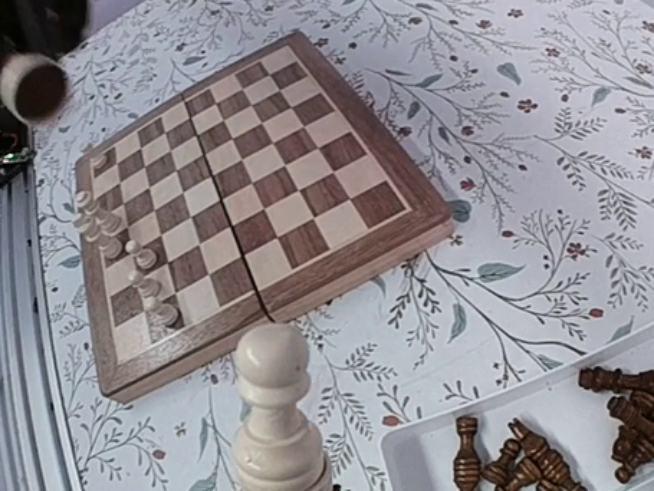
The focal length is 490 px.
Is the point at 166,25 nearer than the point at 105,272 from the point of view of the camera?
No

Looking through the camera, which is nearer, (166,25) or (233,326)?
(233,326)

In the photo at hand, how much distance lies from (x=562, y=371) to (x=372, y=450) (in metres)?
0.125

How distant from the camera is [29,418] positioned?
362 mm

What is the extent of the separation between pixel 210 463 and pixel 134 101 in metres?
0.442

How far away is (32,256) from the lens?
467 millimetres

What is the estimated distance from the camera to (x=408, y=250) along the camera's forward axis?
33.4 centimetres

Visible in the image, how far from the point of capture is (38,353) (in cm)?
39.6

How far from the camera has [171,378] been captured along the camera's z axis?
1.117 feet

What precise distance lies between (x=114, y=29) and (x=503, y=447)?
2.575 ft

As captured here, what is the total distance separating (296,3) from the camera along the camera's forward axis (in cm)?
56.4

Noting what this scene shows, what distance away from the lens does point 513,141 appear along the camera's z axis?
1.218 ft

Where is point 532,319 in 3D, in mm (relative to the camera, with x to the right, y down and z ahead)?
(134, 47, 298)

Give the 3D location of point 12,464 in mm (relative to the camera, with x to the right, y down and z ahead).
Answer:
(-275, 194, 339)

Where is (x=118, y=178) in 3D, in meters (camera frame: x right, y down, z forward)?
(-0.202, -0.066, 0.444)

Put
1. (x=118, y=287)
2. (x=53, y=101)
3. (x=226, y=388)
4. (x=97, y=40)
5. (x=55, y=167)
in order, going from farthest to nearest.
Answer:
(x=97, y=40), (x=55, y=167), (x=118, y=287), (x=226, y=388), (x=53, y=101)

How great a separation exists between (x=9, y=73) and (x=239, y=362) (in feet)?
0.297

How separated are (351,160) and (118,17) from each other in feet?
1.967

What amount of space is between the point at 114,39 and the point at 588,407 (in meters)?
0.772

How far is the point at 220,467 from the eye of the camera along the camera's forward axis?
0.302m

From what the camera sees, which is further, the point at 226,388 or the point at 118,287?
the point at 118,287

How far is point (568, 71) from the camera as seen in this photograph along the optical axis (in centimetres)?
39.3

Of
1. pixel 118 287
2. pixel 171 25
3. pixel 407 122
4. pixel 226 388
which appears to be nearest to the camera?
pixel 226 388
